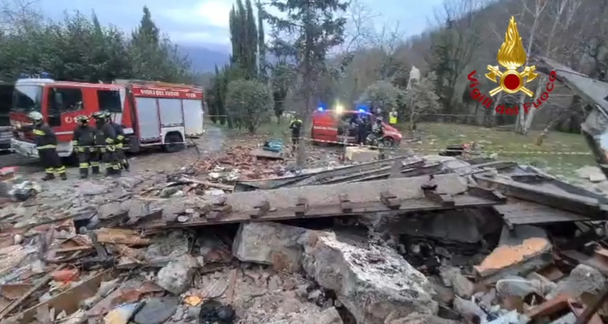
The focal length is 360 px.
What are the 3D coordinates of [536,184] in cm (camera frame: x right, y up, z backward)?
(295, -28, -460)

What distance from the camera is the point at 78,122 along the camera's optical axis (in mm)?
7883

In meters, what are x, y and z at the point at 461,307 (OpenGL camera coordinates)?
(1.33, -1.23, -3.06)

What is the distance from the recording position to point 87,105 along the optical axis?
898 centimetres

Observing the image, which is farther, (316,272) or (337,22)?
(337,22)

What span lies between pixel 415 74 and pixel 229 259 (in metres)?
19.9

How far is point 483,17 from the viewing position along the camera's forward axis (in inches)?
974

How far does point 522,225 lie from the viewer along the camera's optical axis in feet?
11.9

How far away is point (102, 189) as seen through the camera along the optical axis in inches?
270

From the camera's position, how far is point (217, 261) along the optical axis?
13.2 ft

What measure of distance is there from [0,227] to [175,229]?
2.92 meters

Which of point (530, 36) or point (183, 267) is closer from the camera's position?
point (183, 267)

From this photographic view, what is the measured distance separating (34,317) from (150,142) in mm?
8229

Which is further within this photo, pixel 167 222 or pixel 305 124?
pixel 305 124

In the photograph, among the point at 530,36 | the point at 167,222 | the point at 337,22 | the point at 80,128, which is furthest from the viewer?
the point at 530,36

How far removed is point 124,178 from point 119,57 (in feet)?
33.7

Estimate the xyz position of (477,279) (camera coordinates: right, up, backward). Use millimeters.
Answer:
(1585, -1074, -3320)

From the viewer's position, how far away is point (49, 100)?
827cm

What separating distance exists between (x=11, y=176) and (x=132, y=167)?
2411 mm

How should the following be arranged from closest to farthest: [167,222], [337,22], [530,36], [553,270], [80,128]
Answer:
[553,270], [167,222], [80,128], [337,22], [530,36]

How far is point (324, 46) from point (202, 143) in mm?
6125

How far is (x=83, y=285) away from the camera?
3496 millimetres

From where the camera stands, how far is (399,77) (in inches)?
920
